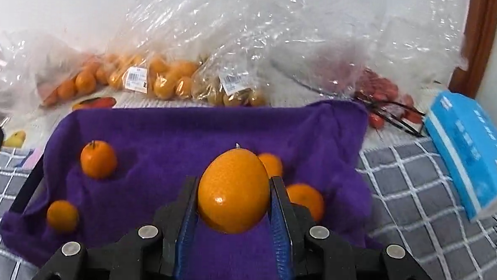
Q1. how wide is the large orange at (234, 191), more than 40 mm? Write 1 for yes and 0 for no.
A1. 0

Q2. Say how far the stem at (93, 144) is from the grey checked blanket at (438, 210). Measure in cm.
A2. approx. 36.8 cm

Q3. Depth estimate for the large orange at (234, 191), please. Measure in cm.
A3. approx. 9.9 cm

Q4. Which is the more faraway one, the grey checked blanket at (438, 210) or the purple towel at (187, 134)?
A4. the purple towel

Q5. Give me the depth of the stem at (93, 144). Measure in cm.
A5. approx. 24.7 cm

